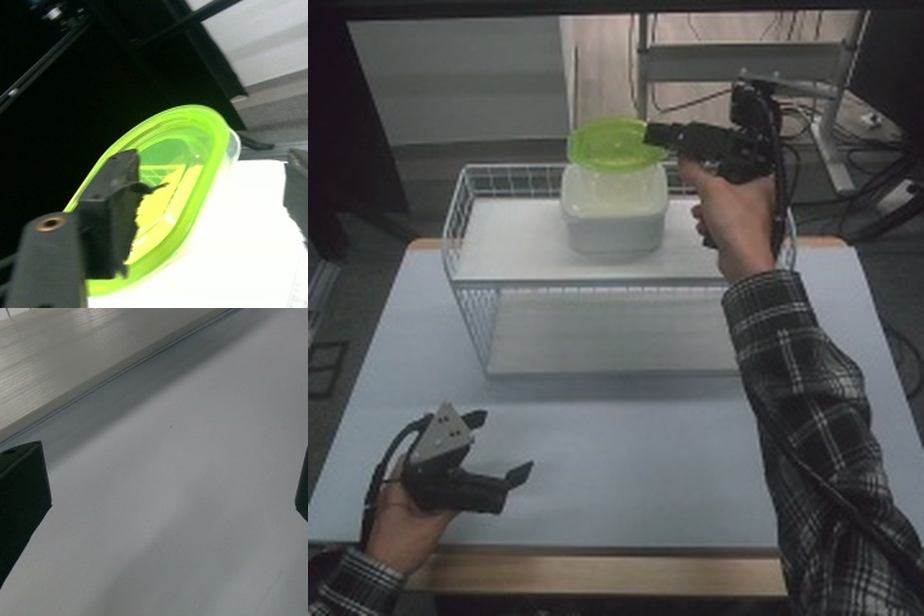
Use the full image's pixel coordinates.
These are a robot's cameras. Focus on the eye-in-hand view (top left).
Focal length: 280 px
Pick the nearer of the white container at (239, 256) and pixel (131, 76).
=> The white container at (239, 256)
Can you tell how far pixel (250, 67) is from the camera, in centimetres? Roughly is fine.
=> Around 174 centimetres
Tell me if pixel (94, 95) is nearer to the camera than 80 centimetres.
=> No
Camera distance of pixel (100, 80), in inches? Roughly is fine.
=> Around 50 inches
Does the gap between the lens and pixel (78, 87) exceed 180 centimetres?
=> No
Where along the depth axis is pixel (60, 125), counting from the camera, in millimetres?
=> Around 1163 millimetres
